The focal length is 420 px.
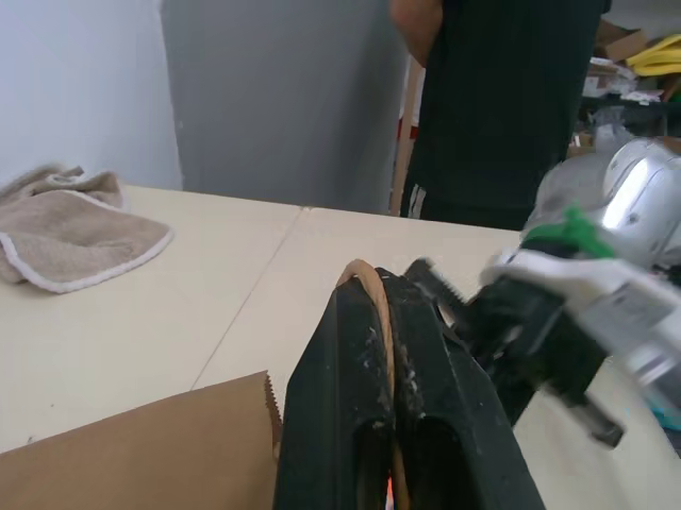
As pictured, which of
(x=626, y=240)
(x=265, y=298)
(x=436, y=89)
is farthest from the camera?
(x=436, y=89)

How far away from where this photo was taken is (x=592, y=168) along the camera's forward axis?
23.9cm

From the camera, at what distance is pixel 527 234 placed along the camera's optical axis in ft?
0.797

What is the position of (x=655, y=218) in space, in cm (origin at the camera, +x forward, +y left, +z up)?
(22.0, -16.8, 2.1)

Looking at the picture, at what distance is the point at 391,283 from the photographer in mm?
82

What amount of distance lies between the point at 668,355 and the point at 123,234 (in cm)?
57.1

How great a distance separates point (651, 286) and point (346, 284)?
0.140m

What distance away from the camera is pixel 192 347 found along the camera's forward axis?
0.395m

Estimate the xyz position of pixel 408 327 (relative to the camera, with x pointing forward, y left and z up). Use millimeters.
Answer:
(69, -11, -12)

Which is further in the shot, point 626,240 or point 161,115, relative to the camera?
point 161,115

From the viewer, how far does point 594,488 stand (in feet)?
0.972

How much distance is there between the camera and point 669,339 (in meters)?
0.150

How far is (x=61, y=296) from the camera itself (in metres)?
0.451

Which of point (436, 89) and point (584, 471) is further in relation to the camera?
point (436, 89)

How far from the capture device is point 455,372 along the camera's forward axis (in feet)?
0.207

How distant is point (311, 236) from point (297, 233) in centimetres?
2.1

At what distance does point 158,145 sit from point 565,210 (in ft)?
2.909

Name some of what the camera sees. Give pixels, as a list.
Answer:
- person [501,107]
